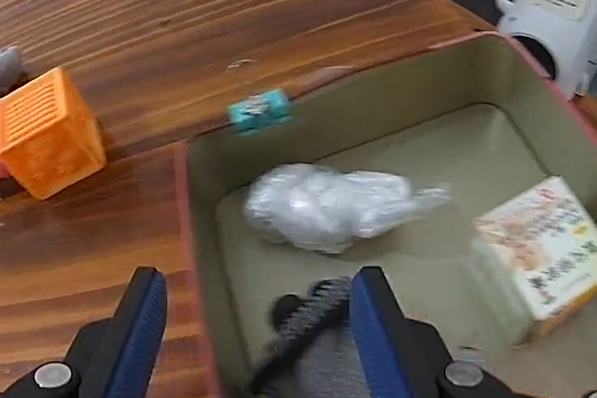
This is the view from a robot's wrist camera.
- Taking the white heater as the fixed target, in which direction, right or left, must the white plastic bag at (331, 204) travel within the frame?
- Right
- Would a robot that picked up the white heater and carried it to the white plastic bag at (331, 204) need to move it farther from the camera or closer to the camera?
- Closer
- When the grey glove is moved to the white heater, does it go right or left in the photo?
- Right
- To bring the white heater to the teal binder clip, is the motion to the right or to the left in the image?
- Left
